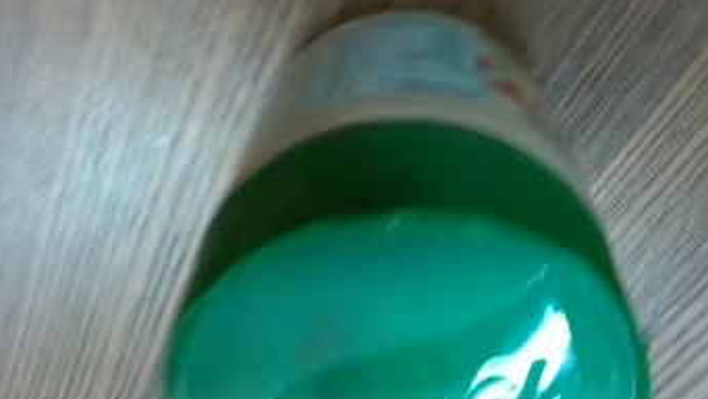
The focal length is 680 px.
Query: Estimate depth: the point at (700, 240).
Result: That's 170 mm.
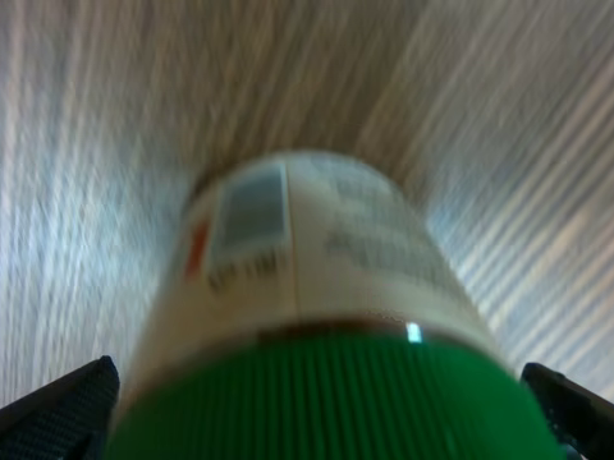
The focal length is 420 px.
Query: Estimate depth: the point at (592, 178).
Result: That's 113 mm.
